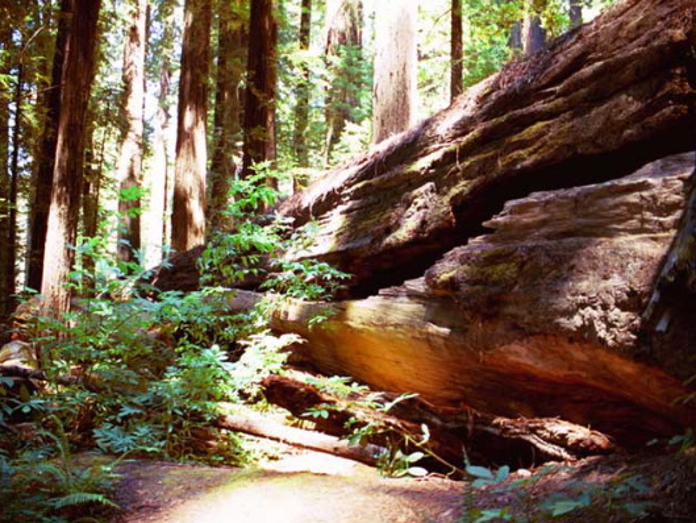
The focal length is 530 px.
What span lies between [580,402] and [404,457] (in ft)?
5.14

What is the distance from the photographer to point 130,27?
1646 centimetres

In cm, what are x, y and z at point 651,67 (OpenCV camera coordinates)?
(244, -156, 441)

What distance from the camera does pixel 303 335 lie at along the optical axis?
710cm

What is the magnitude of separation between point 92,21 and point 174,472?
24.9ft

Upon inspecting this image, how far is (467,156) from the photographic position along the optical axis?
5836 millimetres

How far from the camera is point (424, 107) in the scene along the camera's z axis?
80.8ft

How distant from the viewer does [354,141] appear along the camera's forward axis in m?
17.4

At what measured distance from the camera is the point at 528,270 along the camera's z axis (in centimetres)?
457

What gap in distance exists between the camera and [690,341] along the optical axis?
10.9ft

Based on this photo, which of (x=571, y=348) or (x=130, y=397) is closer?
(x=571, y=348)

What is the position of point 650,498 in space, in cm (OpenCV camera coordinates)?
(153, 120, 276)

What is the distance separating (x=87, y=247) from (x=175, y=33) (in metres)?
20.6

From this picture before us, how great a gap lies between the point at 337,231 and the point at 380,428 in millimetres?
3007

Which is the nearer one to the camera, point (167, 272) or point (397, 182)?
point (397, 182)

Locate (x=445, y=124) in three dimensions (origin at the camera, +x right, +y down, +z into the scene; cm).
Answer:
(113, -160, 628)

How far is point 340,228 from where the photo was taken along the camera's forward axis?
7293 mm

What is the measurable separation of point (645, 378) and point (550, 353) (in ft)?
2.40

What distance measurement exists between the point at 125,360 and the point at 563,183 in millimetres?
5181

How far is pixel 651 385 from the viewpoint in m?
3.68

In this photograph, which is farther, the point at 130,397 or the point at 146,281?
the point at 146,281

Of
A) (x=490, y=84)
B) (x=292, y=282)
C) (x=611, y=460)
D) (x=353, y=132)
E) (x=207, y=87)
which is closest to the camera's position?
(x=611, y=460)

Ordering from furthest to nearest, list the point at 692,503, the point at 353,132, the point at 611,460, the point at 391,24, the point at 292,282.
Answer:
the point at 353,132 > the point at 391,24 > the point at 292,282 > the point at 611,460 > the point at 692,503
